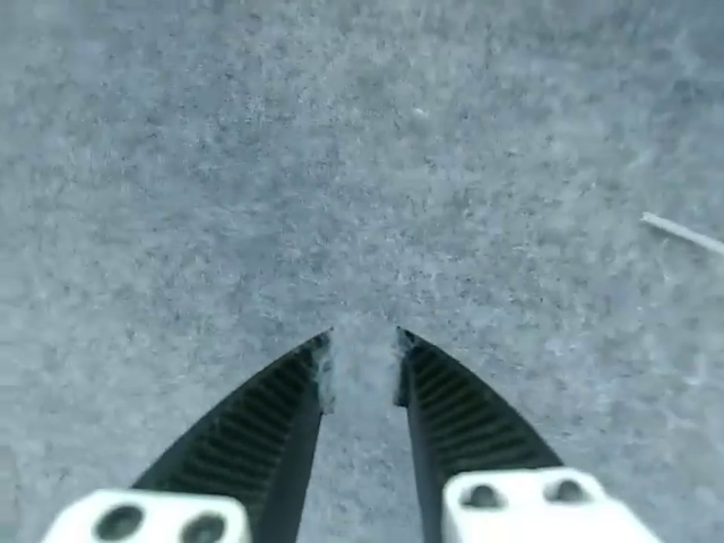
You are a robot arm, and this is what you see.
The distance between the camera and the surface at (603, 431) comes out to 18.5 cm.
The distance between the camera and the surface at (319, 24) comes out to 19.1 cm.
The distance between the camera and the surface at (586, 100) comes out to 17.1 cm.
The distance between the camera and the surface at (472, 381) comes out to 11.1 cm.
